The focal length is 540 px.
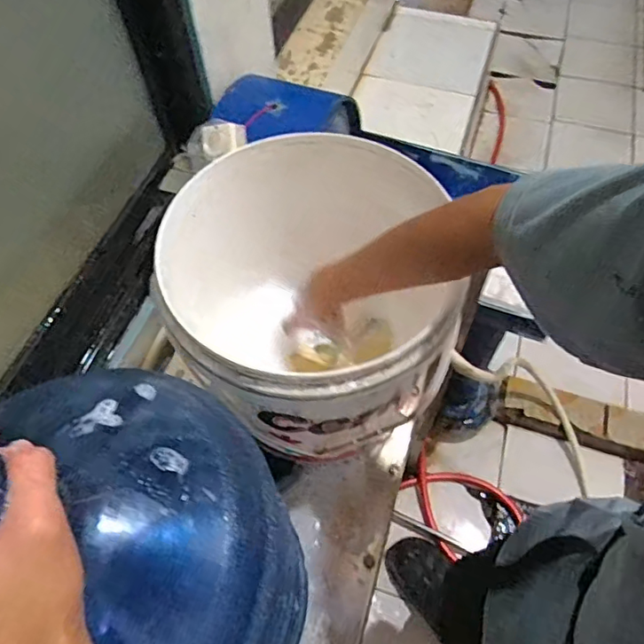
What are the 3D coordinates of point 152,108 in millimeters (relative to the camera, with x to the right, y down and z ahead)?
(-284, -357, 885)

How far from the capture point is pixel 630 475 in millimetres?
1379

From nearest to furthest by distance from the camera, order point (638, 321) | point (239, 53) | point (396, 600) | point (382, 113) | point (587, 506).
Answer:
point (638, 321)
point (587, 506)
point (239, 53)
point (396, 600)
point (382, 113)

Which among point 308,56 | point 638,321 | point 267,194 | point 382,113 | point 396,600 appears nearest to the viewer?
point 638,321

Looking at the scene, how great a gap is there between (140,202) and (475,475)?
3.370ft

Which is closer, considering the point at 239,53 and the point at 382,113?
the point at 239,53

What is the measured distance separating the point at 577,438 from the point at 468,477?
294 mm

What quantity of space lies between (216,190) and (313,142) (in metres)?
0.132

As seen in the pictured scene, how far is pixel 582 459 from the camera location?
55.59 inches

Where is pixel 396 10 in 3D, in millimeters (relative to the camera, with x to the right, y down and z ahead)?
(273, -1137, 1911)

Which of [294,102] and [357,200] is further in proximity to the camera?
[294,102]

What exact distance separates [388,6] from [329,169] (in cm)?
158.2

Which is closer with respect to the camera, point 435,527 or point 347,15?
point 435,527

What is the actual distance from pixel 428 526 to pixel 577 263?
1.123 metres

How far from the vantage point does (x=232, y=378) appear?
0.484 meters

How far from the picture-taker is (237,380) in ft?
1.580

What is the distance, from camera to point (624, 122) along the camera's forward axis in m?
2.278

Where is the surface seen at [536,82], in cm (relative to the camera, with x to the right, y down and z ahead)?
(91.9, -102.8, 227.5)

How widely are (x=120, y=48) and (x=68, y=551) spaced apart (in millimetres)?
776

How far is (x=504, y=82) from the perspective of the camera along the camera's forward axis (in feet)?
7.359

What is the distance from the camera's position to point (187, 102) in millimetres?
876

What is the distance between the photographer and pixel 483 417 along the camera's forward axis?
1.436m

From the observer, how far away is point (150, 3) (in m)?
0.741
